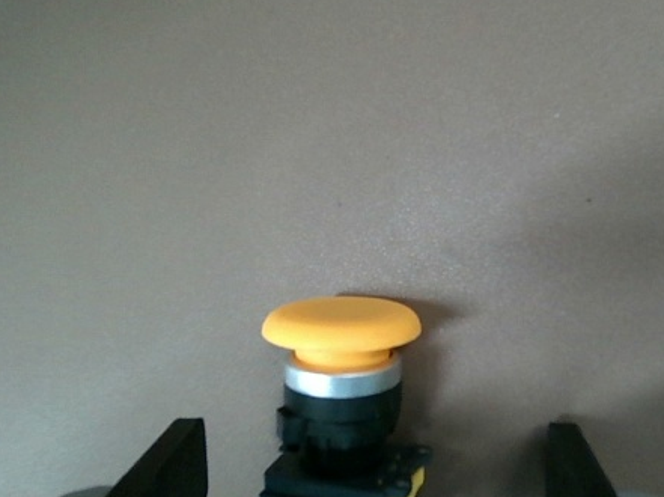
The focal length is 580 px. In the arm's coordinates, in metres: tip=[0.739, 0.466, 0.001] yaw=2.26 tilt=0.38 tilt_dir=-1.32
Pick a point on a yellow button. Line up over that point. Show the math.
Yellow button: at (338, 439)
Where the gripper would land: (382, 434)
Offset right in the image ≈ 0.001 m
Offset up in the image ≈ 0.007 m
Image right, in the arm's axes = (cos(yaw), sin(yaw)) = (cos(2.26), sin(2.26)) = (-0.636, 0.772)
Image up, in the arm's axes = (-sin(yaw), cos(yaw)) = (-0.772, -0.636)
Move = offset right × image right + offset up × image up = 0.001 × (-0.636, 0.772) + 0.007 × (-0.772, -0.636) = (-0.006, -0.004) m
Goal = tip + move = (0.739, 0.466) + (-0.006, -0.004) = (0.733, 0.462) m
Distance to move = √((-0.006)² + (-0.004)²) = 0.007 m
Lined up before the move (within 0.02 m)? 0.007 < 0.02, so yes
